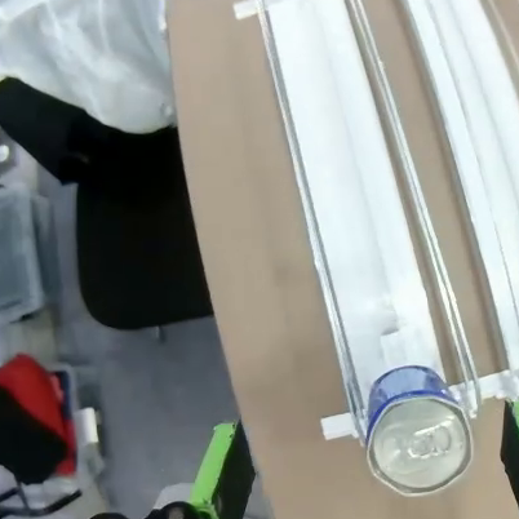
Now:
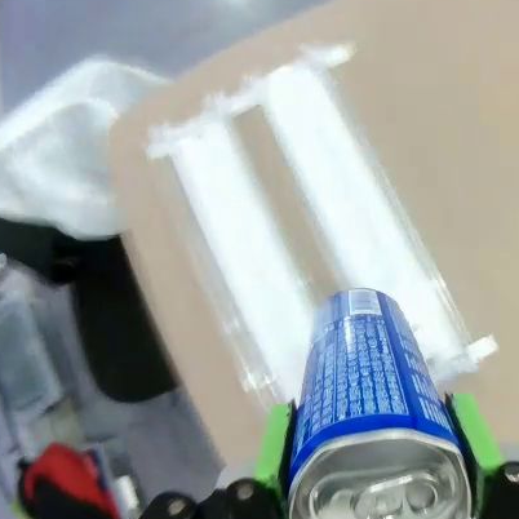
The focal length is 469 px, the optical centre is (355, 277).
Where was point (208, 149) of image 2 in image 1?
[314, 18]
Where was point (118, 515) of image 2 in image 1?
[74, 447]
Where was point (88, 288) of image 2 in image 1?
[98, 189]
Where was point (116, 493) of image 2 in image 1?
[78, 424]
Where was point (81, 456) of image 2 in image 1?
[49, 375]
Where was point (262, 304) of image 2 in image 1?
[345, 228]
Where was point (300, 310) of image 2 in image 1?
[395, 248]
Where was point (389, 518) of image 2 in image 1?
moved
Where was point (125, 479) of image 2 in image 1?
[90, 411]
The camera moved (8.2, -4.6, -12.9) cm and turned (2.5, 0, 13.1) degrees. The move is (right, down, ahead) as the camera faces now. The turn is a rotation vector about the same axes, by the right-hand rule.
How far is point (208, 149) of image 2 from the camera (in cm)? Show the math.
Same point in image 1: (314, 18)
Lens distortion: too large to triangulate
Estimated depth: about 49.1 cm
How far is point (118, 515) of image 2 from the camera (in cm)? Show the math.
Same point in image 1: (74, 447)
Lens distortion: too large to triangulate
Estimated depth: about 119.3 cm
